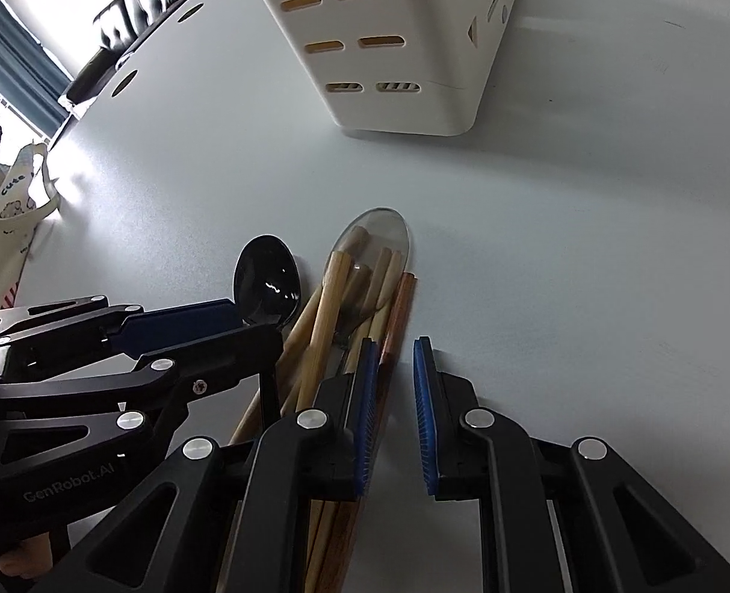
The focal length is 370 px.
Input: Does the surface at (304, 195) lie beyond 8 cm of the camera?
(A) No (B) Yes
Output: (B) Yes
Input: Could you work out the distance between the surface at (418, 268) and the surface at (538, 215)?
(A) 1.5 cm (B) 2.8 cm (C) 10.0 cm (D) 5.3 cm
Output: (D) 5.3 cm
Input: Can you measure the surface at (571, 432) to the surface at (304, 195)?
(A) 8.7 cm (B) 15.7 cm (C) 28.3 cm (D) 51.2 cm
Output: (B) 15.7 cm
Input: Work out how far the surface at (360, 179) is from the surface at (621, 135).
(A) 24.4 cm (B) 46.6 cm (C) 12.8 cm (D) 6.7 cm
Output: (C) 12.8 cm
